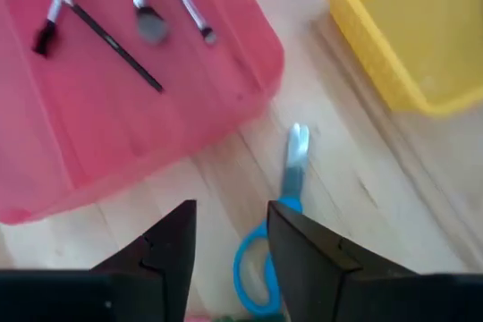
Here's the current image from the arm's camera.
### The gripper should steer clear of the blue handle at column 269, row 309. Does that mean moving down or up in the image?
up

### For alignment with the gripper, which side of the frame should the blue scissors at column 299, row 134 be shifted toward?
left

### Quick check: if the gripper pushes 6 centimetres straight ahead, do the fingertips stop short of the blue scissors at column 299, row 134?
yes

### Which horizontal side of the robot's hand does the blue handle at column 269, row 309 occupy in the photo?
right

